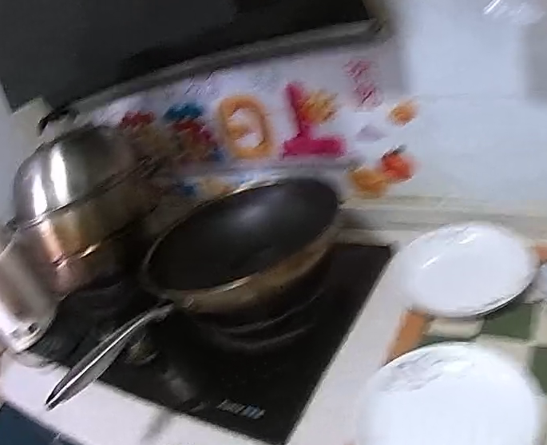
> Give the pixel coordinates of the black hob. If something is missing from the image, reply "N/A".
(x=248, y=349)
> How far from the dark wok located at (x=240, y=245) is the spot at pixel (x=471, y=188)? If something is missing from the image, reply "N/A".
0.387 m or so.
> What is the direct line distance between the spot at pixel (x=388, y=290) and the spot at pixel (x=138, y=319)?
Best guess: 0.365 m.
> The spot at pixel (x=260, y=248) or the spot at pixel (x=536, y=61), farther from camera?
The spot at pixel (x=260, y=248), it's more distant.
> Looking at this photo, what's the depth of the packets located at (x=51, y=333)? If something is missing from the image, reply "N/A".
N/A
